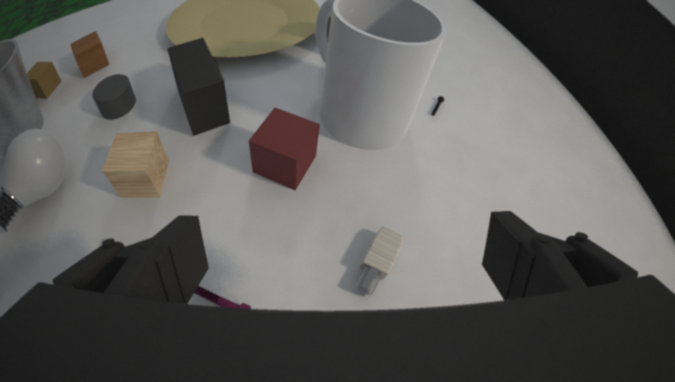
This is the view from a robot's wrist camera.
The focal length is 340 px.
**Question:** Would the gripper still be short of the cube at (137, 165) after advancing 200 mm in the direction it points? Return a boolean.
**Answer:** false

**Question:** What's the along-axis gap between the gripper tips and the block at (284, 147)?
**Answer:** 110 mm

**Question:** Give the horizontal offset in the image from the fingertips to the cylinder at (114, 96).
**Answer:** left 199 mm

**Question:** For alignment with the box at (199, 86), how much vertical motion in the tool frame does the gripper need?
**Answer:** up 53 mm

